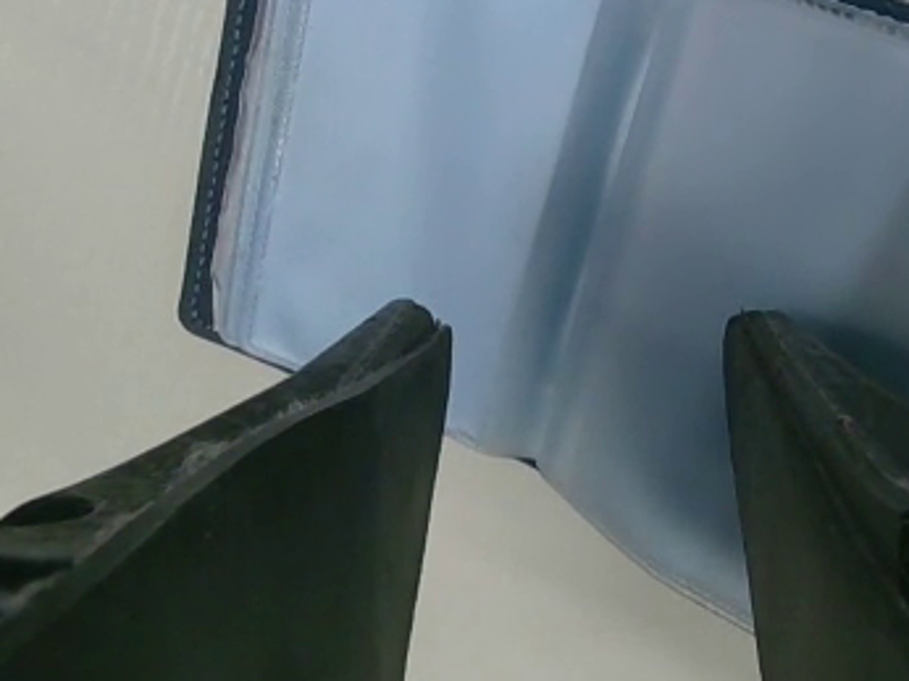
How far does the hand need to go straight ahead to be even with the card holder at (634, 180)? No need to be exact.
Approx. 0.03 meters.
